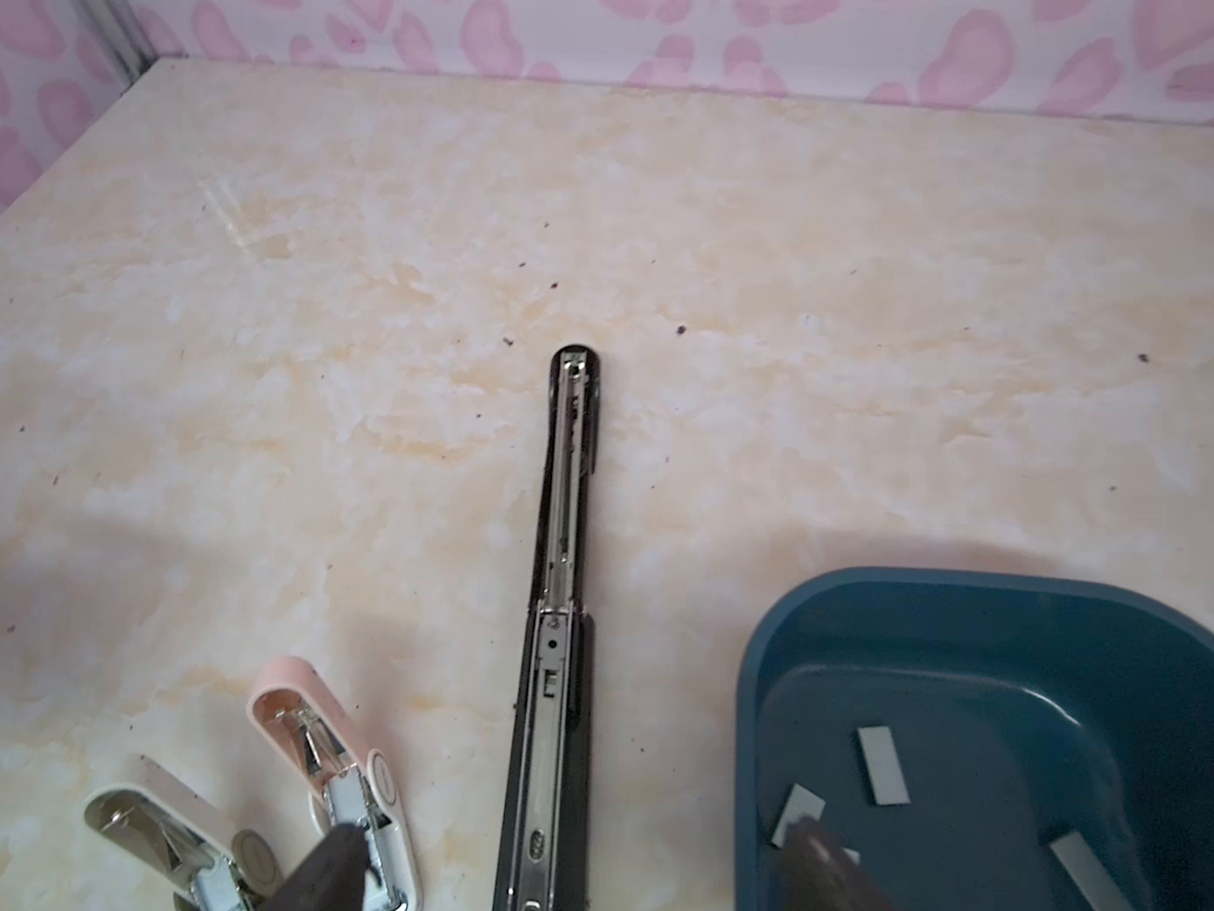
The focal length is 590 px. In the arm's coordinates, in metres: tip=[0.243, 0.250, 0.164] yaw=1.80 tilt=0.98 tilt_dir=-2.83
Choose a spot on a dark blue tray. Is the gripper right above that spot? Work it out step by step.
Dark blue tray: at (961, 587)
Going straight down, the gripper lands at: (611, 859)
Offset right in the image ≈ 0.128 m
Offset up in the image ≈ 0.077 m
Image right, in the arm's axes = (cos(yaw), sin(yaw)) = (cos(1.80), sin(1.80)) = (-0.227, 0.974)
Image up, in the arm's axes = (-sin(yaw), cos(yaw)) = (-0.974, -0.227)
Move = offset right * image right + offset up * image up = 0.128 * (-0.227, 0.974) + 0.077 * (-0.974, -0.227) = (-0.104, 0.107) m
Target = tip + move = (0.243, 0.250) + (-0.104, 0.107) = (0.139, 0.357) m
Distance to move = sqrt((-0.104)^2 + 0.107^2) = 0.149 m
Lined up (within 0.02 m)? 0.149 >= 0.02, so no
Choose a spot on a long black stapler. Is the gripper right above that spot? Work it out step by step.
Long black stapler: at (553, 718)
Going straight down, the gripper lands at: (611, 859)
Offset right in the image ≈ -0.020 m
Offset up in the image ≈ 0.047 m
Image right, in the arm's axes = (cos(yaw), sin(yaw)) = (cos(1.80), sin(1.80)) = (-0.227, 0.974)
Image up, in the arm's axes = (-sin(yaw), cos(yaw)) = (-0.974, -0.227)
Move = offset right * image right + offset up * image up = -0.020 * (-0.227, 0.974) + 0.047 * (-0.974, -0.227) = (-0.041, -0.030) m
Target = tip + move = (0.243, 0.250) + (-0.041, -0.030) = (0.202, 0.220) m
Distance to move = sqrt((-0.041)^2 + (-0.030)^2) = 0.051 m
Lined up (within 0.02 m)? 0.051 >= 0.02, so no
